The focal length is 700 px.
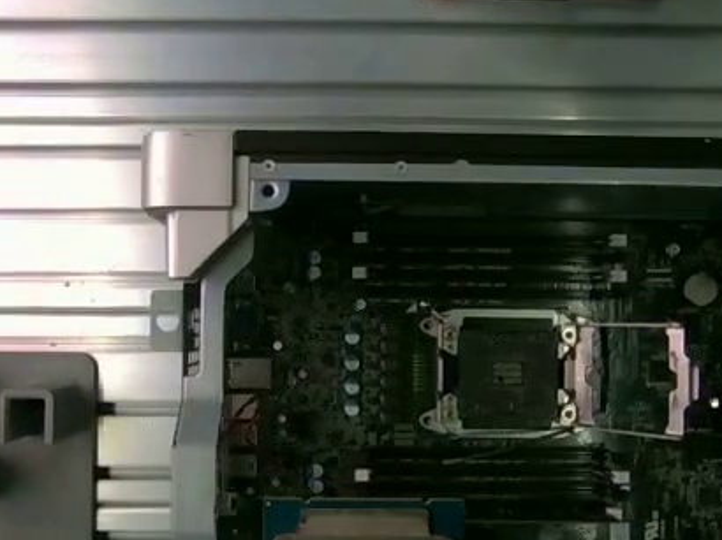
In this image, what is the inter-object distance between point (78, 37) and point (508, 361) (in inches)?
13.01

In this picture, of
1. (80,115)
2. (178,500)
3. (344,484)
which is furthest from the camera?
(80,115)

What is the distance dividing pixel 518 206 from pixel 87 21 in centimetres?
28.8

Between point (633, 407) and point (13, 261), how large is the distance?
38.6cm

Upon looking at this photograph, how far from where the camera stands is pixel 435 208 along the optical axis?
0.414 m

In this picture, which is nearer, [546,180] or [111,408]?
[546,180]

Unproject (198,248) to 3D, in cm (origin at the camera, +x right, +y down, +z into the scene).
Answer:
(-6.2, -0.8, 26.2)

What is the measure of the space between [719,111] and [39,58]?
428 mm

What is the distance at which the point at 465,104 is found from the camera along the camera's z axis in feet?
1.466

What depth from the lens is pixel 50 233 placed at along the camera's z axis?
1.391 feet

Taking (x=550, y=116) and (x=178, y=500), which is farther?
(x=550, y=116)

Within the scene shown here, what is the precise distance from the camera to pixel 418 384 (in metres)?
0.409

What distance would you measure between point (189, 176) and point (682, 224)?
12.00 inches

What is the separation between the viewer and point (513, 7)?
1.490ft

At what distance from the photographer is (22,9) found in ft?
1.424

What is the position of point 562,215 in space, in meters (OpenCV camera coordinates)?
(0.115, -0.031, 0.410)

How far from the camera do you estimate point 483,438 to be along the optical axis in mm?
409

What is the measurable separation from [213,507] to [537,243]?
25.2cm

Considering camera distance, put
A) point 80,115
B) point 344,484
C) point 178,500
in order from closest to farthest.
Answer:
point 178,500
point 344,484
point 80,115

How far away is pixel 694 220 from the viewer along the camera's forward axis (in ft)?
1.400

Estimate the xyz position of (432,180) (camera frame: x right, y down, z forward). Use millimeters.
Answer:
(27, -33, 268)

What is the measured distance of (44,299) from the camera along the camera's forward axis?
0.421 meters

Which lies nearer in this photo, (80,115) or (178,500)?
(178,500)
